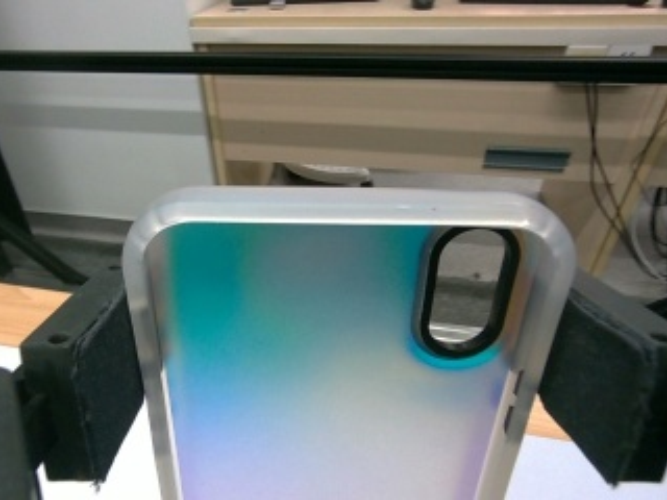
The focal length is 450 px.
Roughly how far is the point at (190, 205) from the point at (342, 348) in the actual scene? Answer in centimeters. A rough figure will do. Looks like 4 centimeters.
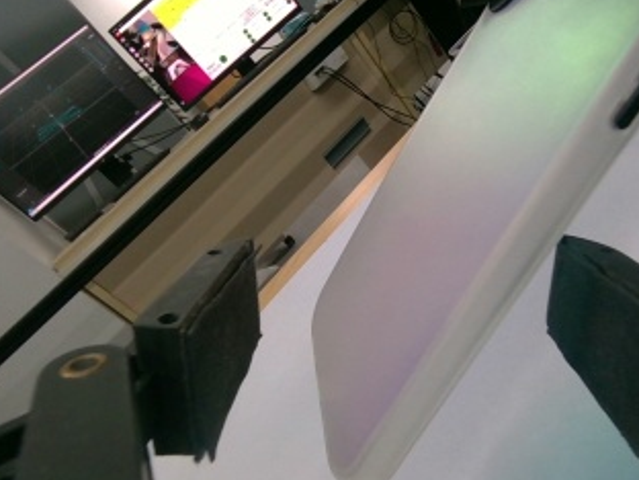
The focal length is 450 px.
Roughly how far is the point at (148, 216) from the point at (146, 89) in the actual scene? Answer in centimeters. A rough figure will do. Looks like 83 centimeters.
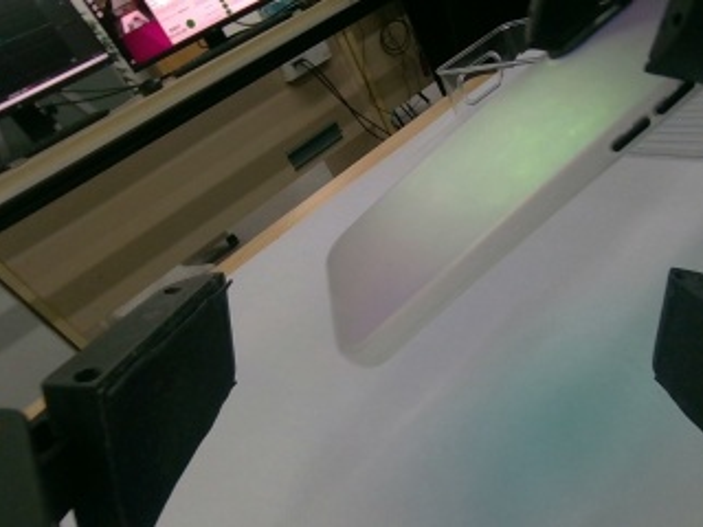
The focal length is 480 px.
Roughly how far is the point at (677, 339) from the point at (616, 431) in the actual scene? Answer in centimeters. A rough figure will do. Looks like 11 centimeters.
